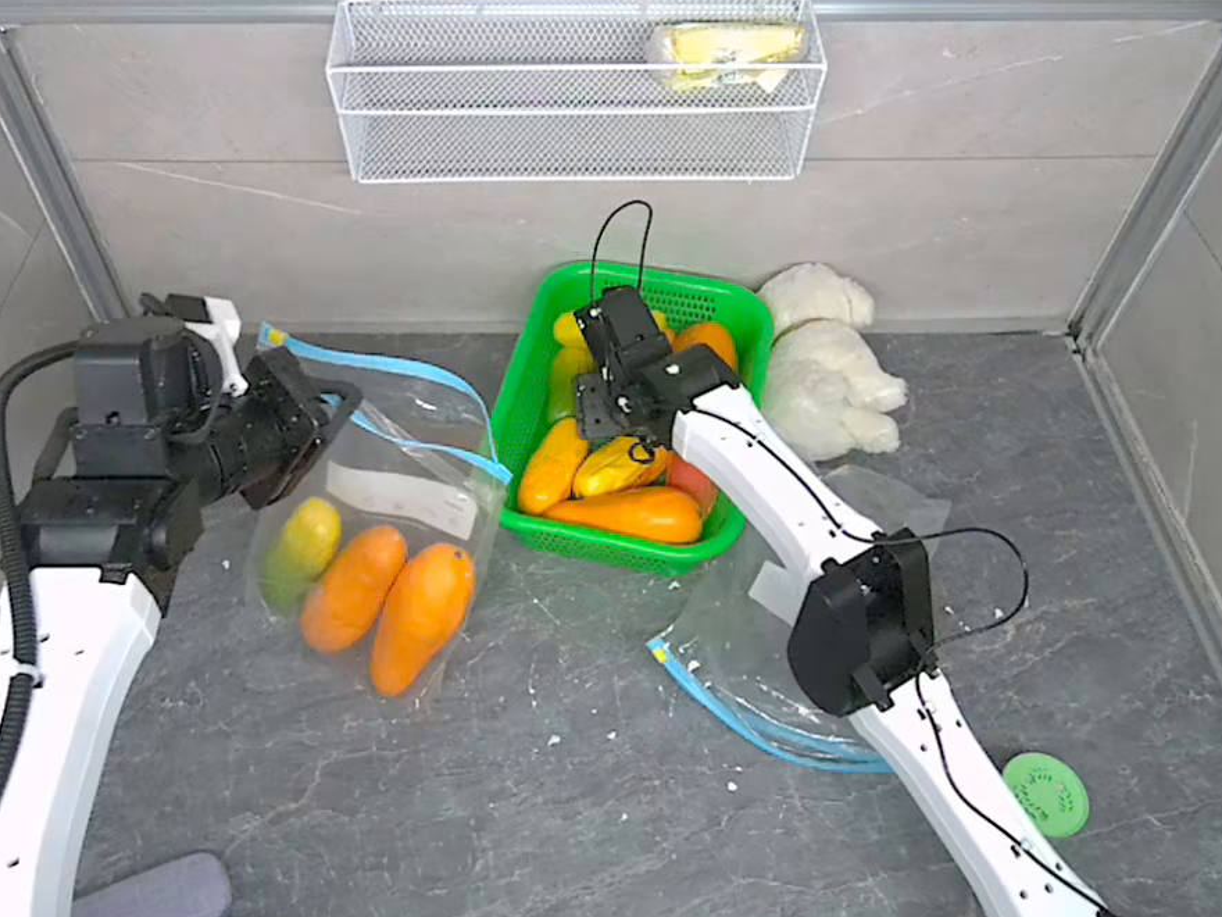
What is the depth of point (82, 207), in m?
1.126
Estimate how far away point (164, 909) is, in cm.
78.5
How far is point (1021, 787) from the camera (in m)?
0.834
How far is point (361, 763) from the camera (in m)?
0.896
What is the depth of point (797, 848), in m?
0.850
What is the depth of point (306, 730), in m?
0.919
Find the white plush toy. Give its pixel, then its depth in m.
(835, 395), 1.024 m
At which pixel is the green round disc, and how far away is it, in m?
(1061, 807), 0.822 m
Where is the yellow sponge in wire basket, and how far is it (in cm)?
(704, 56), 86.9 cm
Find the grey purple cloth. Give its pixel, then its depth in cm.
(186, 898), 79.6 cm
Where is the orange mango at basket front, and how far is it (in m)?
(672, 517), 0.962 m
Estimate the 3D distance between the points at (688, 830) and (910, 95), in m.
0.741
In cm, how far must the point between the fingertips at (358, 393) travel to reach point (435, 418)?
8.2
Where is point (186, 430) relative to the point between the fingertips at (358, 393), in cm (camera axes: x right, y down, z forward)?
-7.0, 2.5, -15.8
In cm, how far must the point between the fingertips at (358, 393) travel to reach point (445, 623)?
24.5
